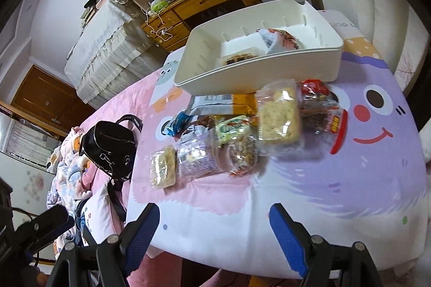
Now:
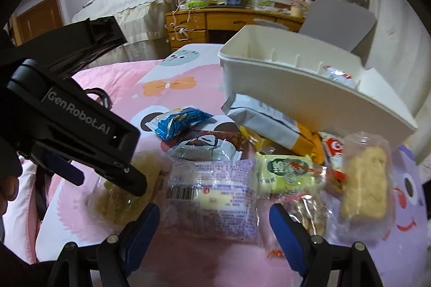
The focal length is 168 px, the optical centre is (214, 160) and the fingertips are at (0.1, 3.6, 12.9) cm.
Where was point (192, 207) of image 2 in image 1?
[187, 163]
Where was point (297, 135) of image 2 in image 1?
[231, 105]
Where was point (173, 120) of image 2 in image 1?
[173, 125]
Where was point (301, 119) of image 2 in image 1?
[240, 90]
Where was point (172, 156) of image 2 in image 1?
[178, 143]
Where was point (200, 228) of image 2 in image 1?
[195, 171]
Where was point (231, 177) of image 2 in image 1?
[198, 144]
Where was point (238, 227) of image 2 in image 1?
[208, 165]
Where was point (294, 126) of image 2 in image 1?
[230, 100]
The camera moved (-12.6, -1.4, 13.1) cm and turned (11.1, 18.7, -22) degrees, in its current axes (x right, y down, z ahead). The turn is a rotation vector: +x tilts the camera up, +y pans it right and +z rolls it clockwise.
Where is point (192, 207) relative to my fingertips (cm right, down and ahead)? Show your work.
Match in image 1: (187, 163)
Lens distortion: small
Without the rotation = (187, 163) rotated by (-11.1, -18.7, 22) degrees = (120, 174)
Disparity in x = 120 - 192 = -72 px
Pixels from centre = 120 - 214 = -94 px
Depth = (focal length × move right - pixels from centre × move ahead) / disparity = (168 × (-12.6) - (-94) × 13.1) / (-72) = (-2116.8 - (-1231.4)) / (-72) = -885.4 / (-72) = 12.3 cm
Right of the camera ≈ -1.7 cm
Down from the camera ≈ 3.7 cm
Offset = (right, down, depth) - fingertips = (-1.7, 3.7, 12.3) - (0.1, 3.6, 12.9) = (-1.8, 0.1, -0.6) cm
If I closed now, would that point be between the fingertips? yes
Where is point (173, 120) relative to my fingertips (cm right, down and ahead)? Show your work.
Match in image 1: (173, 125)
Lens distortion: small
Without the rotation = (173, 125) rotated by (-11.1, -18.7, 22) degrees = (124, 130)
Disparity in x = 124 - 173 = -49 px
Pixels from centre = 124 - 214 = -90 px
Depth = (focal length × move right - pixels from centre × move ahead) / disparity = (168 × (-12.6) - (-90) × 13.1) / (-49) = (-2116.8 - (-1179)) / (-49) = -937.8 / (-49) = 19.1 cm
Right of the camera ≈ -4.9 cm
Down from the camera ≈ -4.7 cm
Offset = (right, down, depth) - fingertips = (-4.9, -4.7, 19.1) - (0.1, 3.6, 12.9) = (-5.0, -8.3, 6.2) cm
If I closed now, would that point be between the fingertips? no
